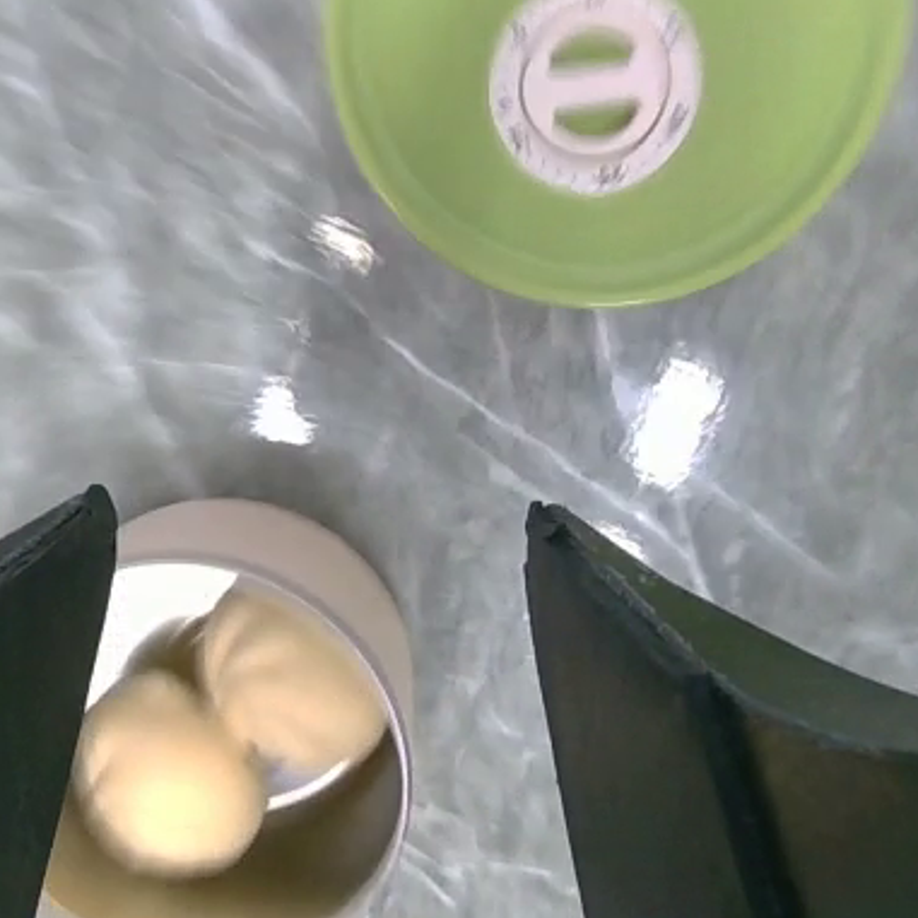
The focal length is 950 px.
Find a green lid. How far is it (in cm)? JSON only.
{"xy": [618, 42], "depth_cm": 19.2}
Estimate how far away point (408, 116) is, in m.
0.196
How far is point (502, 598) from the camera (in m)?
0.290
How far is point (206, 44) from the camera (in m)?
0.265
